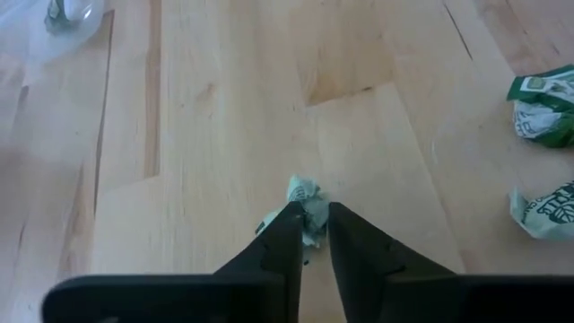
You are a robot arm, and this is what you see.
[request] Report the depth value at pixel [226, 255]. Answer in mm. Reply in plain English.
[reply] Measured from the camera, pixel [226, 255] is 133 mm away.
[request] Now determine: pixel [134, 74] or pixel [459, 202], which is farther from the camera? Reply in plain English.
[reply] Seen from the camera, of pixel [134, 74] and pixel [459, 202] the further one is pixel [134, 74].
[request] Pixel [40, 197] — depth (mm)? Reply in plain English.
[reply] The range from the camera to pixel [40, 197] is 182 mm.
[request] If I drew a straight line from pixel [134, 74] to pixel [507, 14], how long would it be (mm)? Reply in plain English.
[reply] A straight line from pixel [134, 74] to pixel [507, 14] would be 214 mm long.
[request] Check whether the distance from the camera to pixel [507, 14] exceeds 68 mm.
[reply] yes
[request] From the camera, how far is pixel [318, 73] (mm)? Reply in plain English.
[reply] Along the camera's viewing axis, pixel [318, 73] is 151 mm out.
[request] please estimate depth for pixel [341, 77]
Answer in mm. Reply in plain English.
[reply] The depth of pixel [341, 77] is 146 mm.
